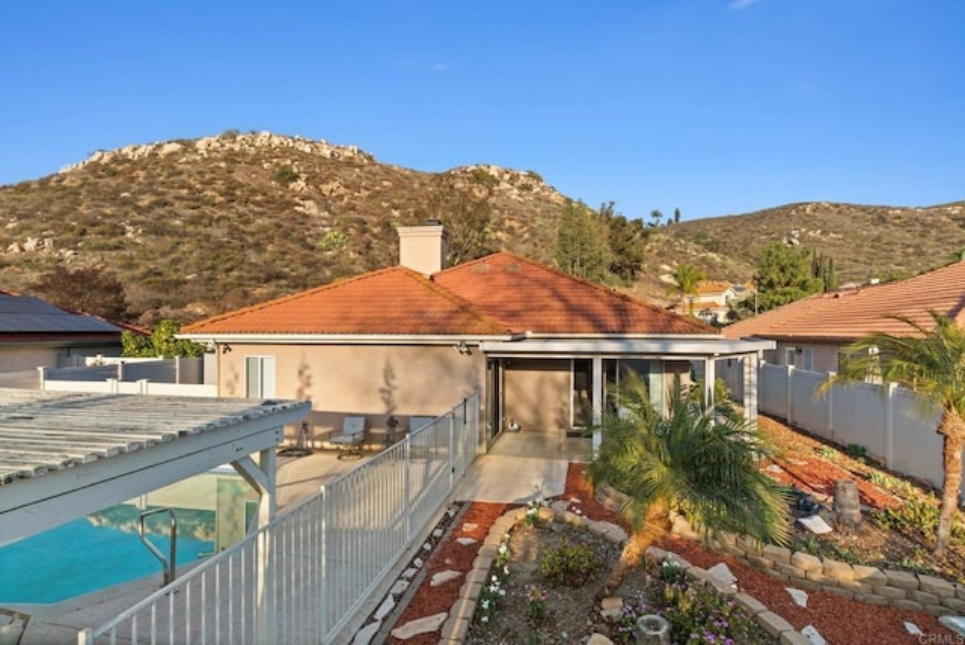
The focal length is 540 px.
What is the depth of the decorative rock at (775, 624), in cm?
542.2
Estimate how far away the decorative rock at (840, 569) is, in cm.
655.9
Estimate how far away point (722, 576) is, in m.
6.562
